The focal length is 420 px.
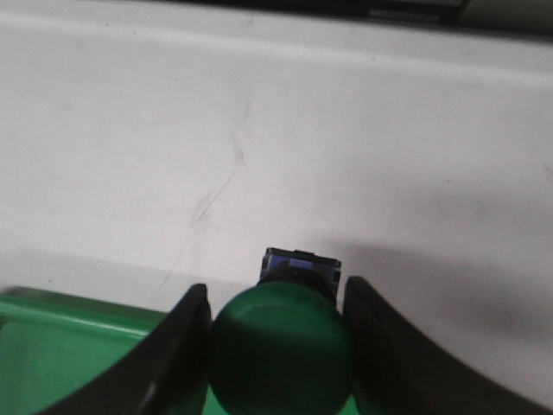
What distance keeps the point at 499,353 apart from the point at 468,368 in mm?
197

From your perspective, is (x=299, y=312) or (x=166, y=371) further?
(x=299, y=312)

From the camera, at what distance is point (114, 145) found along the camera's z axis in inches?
10.47

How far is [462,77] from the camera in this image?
24.5 centimetres

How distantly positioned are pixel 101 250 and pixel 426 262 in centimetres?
19.3

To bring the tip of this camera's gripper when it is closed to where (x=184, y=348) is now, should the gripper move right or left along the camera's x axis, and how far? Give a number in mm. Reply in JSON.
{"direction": "left", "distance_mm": 21}

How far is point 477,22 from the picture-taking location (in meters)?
0.245

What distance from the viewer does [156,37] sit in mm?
266

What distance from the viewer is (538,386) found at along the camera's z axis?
234mm

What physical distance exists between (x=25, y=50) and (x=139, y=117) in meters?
0.088

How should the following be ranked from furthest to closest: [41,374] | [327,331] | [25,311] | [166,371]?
[41,374], [25,311], [327,331], [166,371]

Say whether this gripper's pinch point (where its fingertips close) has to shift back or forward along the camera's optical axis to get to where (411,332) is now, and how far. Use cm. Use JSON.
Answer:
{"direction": "back", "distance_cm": 3.2}

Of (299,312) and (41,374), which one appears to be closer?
(299,312)

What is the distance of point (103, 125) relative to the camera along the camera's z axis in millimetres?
267

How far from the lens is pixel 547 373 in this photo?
0.768 ft

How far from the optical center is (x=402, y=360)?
74 millimetres

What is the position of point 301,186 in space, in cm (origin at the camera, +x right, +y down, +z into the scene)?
(1.6, -0.7, 25.2)

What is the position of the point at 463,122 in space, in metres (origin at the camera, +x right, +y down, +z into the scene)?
(0.108, -0.043, 0.244)

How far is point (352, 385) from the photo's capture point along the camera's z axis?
10.2 cm

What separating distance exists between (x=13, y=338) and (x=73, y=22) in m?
0.200

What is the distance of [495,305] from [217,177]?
174mm

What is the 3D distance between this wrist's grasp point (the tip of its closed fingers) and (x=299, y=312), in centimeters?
1.5

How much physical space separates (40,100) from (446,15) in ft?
0.829

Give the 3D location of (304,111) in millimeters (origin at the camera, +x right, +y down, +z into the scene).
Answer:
(18, -52, 254)

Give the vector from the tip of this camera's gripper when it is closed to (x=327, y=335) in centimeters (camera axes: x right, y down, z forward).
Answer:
(1.0, 0.1, -1.6)

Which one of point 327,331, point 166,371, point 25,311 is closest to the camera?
point 166,371
